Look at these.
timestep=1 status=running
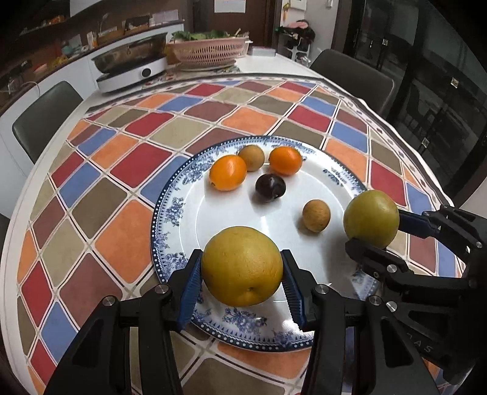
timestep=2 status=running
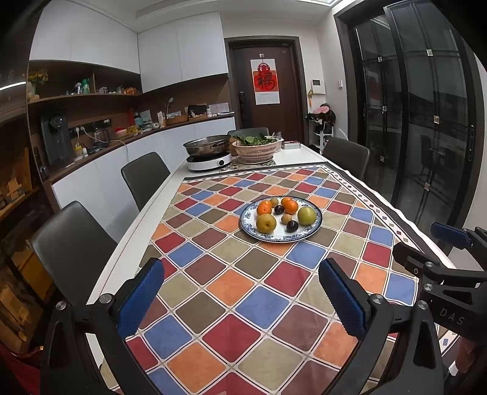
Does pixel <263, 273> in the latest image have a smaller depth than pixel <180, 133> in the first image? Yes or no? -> no
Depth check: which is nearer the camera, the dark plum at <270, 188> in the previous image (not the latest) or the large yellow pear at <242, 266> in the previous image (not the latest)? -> the large yellow pear
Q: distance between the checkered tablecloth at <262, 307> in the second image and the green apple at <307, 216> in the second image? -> 24.2 cm
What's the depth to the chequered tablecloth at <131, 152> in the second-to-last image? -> 21.9 cm
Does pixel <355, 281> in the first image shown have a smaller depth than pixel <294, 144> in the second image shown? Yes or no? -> yes
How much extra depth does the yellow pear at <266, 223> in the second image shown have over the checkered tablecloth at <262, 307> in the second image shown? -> 14.7 cm
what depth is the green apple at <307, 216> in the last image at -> 42.9 cm
